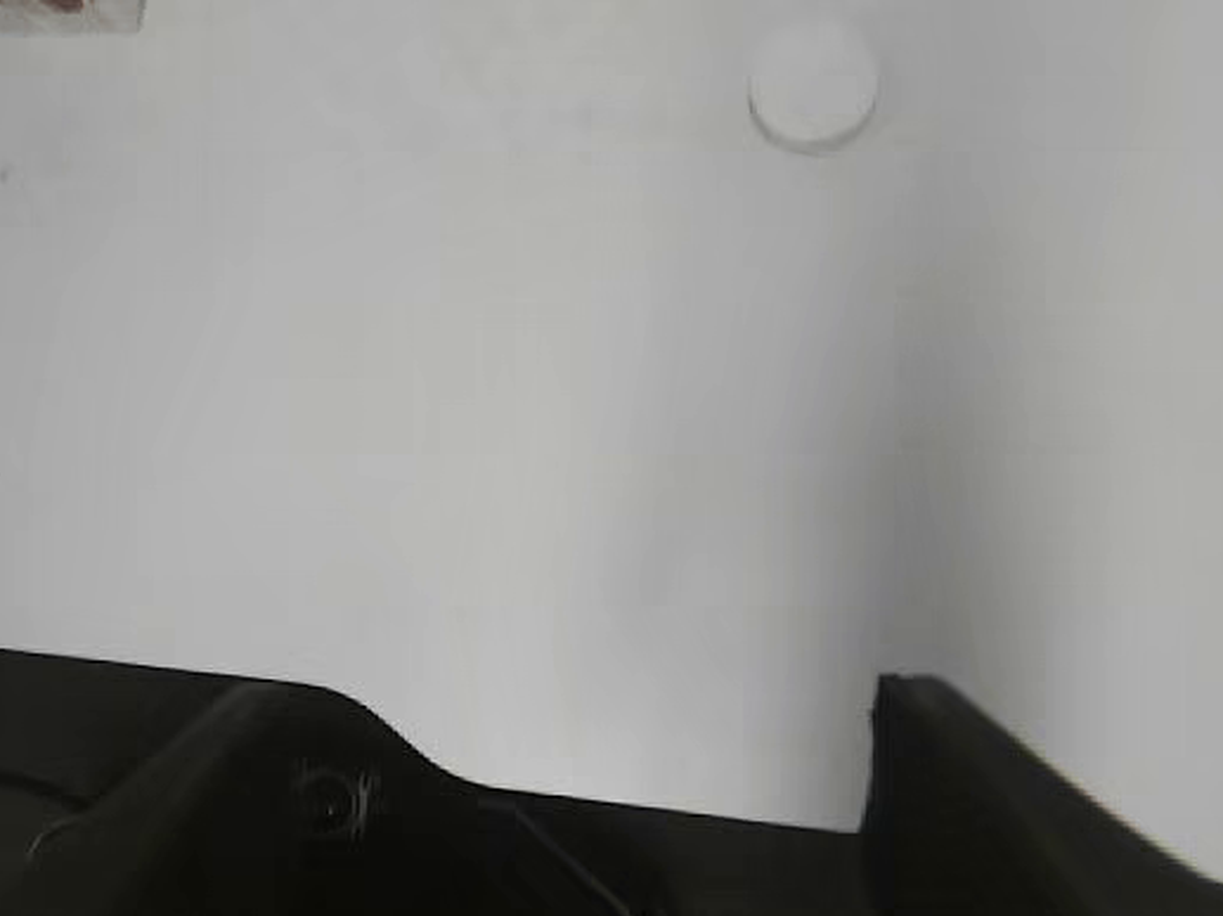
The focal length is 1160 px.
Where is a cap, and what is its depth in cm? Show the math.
Location: (814, 86)
Endpoints: (748, 85), (878, 85)
Size in the image = 878 - 748 = 130 px
Physical size ≈ 4.0 cm
Depth = focal length × physical size / size in the image = 1160 × 4.0 / 130 = 35.7 cm
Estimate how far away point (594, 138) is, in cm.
37.6
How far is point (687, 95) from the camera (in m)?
0.37
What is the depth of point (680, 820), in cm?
37.9
